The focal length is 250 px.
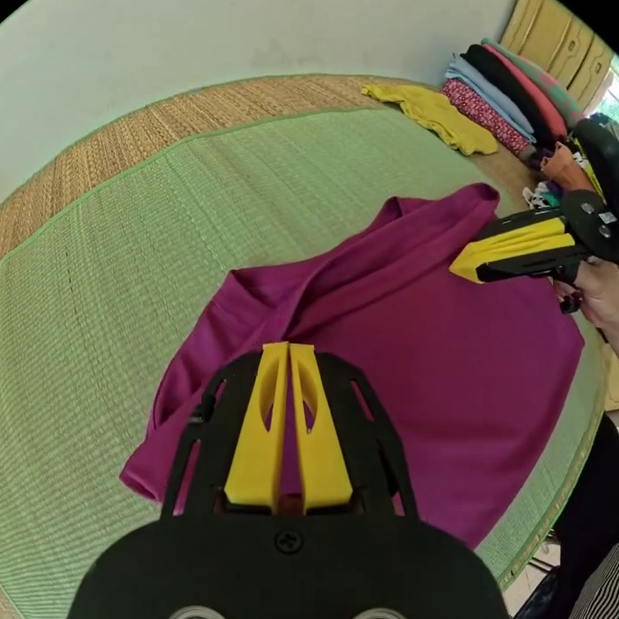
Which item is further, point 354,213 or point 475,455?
point 354,213

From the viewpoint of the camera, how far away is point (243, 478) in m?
0.058

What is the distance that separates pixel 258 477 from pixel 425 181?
470mm

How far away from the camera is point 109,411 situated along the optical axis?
175mm

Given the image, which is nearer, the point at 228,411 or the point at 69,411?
the point at 228,411

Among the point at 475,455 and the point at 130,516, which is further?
the point at 475,455

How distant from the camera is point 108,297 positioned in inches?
8.67

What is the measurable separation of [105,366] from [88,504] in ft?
0.486

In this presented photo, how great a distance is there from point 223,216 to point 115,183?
0.225m

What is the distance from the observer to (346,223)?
0.299m

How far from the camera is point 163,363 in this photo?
0.200 m

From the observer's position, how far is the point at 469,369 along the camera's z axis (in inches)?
9.07

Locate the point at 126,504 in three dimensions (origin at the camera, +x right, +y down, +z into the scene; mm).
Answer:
(-171, 174, 142)

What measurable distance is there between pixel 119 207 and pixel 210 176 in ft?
0.450

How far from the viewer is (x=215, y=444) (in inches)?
2.63

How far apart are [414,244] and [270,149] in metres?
0.265

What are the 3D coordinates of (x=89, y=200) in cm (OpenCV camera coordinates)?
(-33.4, -19.1, 27.9)

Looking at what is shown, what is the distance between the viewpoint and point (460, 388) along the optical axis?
22.0 centimetres

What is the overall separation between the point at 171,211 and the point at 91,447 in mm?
286

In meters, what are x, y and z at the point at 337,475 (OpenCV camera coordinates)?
(0.009, 0.047, 0.061)

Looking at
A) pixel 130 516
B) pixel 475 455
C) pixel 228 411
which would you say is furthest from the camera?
pixel 475 455

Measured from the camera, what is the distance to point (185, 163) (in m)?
0.325

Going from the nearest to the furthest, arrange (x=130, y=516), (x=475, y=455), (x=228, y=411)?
(x=228, y=411), (x=130, y=516), (x=475, y=455)
